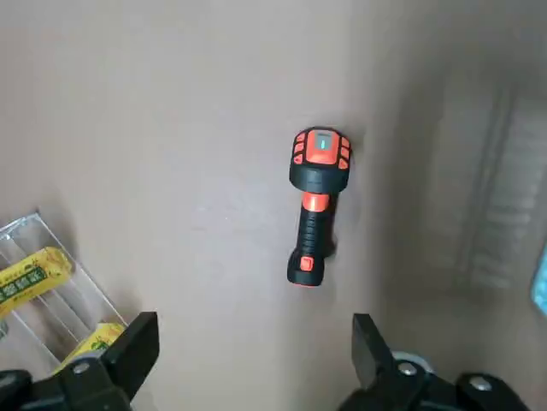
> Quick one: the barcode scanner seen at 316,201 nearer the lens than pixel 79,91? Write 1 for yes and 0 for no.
1
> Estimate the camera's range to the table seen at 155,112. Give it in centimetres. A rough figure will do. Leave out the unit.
47
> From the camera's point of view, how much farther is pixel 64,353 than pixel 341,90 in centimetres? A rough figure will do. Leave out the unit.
18
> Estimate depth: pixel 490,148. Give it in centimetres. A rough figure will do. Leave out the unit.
42
